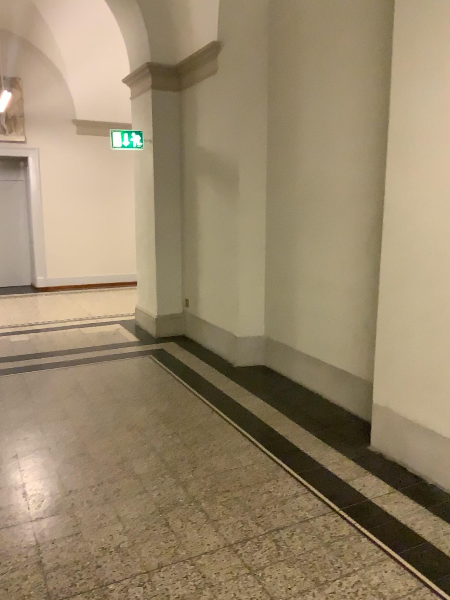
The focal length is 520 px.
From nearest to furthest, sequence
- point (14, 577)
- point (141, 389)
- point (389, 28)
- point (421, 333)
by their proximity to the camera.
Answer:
point (14, 577)
point (421, 333)
point (389, 28)
point (141, 389)

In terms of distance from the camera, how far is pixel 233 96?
181 inches

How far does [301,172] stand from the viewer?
4.26m

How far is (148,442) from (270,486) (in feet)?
3.02

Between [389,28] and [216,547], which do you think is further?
[389,28]

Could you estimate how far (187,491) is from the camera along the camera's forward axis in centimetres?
285

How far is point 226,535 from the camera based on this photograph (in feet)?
8.17

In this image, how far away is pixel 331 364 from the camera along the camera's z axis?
162 inches

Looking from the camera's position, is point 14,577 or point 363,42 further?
point 363,42

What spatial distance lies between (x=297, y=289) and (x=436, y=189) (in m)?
1.88

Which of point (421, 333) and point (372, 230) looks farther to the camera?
point (372, 230)

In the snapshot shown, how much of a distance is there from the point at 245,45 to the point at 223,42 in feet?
0.66

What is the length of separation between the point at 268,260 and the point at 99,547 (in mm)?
3045

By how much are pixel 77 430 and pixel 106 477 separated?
2.28 ft

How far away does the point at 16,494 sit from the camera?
2.81 meters

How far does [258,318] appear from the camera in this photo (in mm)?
4972

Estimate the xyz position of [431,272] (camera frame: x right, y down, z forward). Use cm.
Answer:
(113, -15, 283)

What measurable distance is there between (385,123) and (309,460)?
2.14 metres

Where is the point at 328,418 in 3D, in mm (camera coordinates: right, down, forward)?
(764, 872, 3829)

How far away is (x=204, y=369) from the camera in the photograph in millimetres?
4909

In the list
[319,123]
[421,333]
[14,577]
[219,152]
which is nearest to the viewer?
[14,577]

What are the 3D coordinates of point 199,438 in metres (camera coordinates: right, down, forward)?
(-0.17, 0.93, 3.51)

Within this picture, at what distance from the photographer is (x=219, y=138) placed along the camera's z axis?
4767mm
